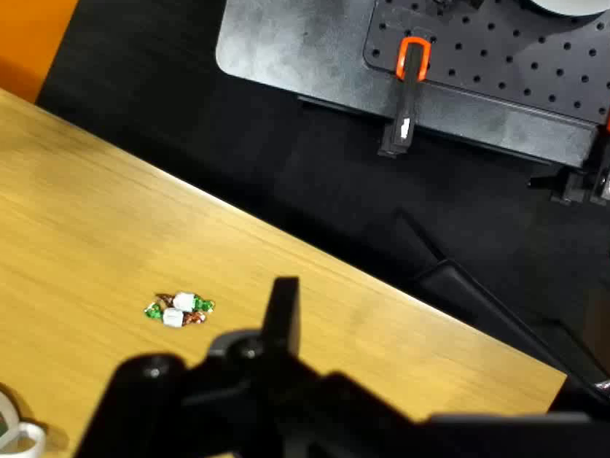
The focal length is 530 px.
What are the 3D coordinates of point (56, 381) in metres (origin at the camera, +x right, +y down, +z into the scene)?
(-0.287, 0.177, 0.638)

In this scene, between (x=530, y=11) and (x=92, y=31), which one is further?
(x=92, y=31)

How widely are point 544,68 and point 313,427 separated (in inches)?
21.91

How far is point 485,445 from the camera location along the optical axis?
0.09 m

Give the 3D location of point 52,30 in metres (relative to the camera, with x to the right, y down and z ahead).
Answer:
(-0.645, -0.507, 1.431)

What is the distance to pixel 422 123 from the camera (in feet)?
1.89

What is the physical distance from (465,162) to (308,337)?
0.98 metres

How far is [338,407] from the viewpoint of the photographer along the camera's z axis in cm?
8.9

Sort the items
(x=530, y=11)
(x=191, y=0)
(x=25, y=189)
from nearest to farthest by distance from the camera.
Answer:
(x=530, y=11) → (x=25, y=189) → (x=191, y=0)

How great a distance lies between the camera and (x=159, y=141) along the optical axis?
1487mm

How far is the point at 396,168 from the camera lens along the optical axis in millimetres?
1451

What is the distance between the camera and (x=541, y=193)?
142.9 cm

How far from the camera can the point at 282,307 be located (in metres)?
0.14

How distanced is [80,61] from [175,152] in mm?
342

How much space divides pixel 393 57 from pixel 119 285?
1.290 ft

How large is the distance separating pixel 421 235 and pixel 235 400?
137.8 cm

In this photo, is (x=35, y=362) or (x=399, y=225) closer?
(x=35, y=362)

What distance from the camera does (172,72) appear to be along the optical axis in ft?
4.82

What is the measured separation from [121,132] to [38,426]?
3.275ft

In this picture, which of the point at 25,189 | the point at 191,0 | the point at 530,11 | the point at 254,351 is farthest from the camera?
the point at 191,0

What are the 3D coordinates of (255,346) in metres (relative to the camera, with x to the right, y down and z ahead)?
(-0.011, 0.025, 0.116)

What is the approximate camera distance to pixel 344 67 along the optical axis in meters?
0.58
